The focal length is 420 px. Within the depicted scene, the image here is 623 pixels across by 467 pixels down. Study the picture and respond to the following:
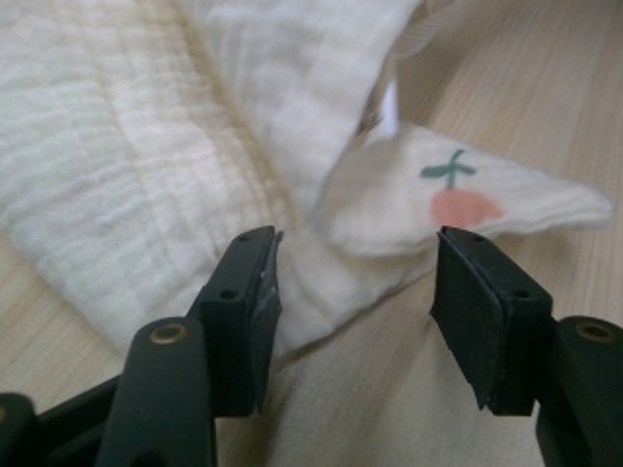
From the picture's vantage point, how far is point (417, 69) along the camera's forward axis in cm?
16.1

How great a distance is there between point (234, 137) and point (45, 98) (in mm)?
46

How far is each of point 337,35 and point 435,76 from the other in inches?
3.10

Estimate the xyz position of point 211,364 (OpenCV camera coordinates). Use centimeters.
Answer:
(-1.7, 2.2, 7.0)

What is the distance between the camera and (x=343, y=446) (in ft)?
0.31

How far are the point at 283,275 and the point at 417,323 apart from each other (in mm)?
41

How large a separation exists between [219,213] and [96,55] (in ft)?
0.19

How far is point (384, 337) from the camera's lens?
109 millimetres

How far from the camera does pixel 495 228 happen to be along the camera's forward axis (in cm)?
9.6

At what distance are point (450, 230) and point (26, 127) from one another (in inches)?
3.96

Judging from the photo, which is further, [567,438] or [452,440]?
[452,440]

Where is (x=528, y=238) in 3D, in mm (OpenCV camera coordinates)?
(67, 1, 128)

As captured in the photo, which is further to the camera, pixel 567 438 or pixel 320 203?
pixel 320 203

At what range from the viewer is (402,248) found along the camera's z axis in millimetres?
96

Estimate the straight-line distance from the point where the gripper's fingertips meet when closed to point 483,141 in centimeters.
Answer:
7.1

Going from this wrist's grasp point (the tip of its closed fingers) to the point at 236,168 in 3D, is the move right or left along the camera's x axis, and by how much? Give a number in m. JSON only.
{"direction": "left", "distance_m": 0.030}

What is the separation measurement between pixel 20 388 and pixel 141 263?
4.1 cm

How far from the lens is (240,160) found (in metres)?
0.10

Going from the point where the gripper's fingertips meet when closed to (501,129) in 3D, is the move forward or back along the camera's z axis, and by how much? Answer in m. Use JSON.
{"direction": "forward", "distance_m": 0.038}

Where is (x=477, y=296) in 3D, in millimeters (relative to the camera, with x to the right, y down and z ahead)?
(30, 11, 75)

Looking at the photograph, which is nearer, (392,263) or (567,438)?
(567,438)

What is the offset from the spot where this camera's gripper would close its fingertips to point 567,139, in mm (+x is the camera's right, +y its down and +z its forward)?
(81, -41, 39)

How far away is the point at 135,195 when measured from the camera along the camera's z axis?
0.10 m

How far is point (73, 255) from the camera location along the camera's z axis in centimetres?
9.1

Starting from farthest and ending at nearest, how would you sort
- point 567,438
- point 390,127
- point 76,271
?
1. point 390,127
2. point 76,271
3. point 567,438

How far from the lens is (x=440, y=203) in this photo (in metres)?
0.10

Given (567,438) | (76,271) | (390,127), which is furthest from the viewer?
(390,127)
